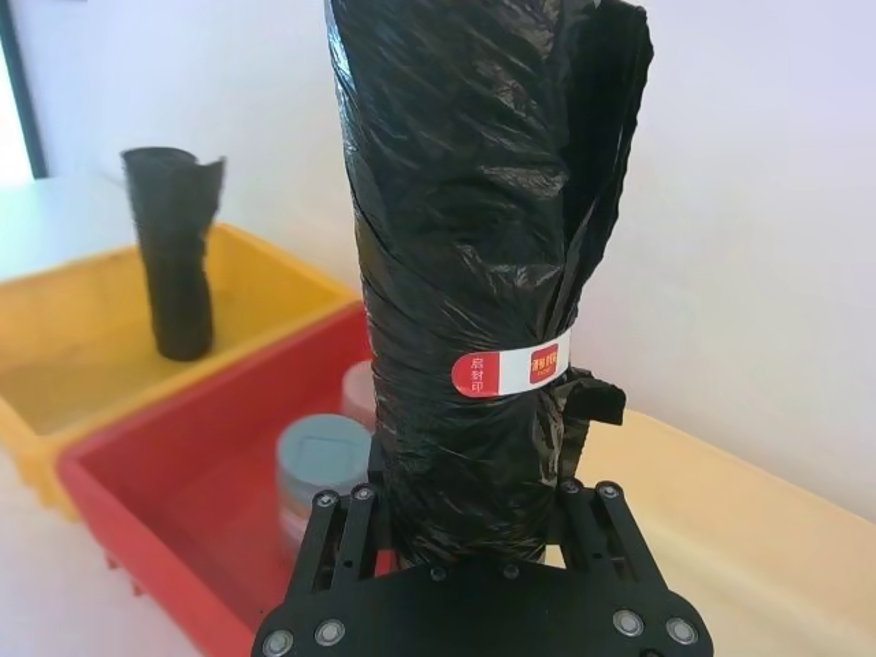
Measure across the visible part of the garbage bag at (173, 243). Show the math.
True size: about 16.0 cm
Endpoints: (173, 148), (173, 359)
Size in the image = 359 - 148 = 211 px
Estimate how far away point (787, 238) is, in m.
0.30
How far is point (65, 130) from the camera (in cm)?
70.1
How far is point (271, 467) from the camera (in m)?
0.36
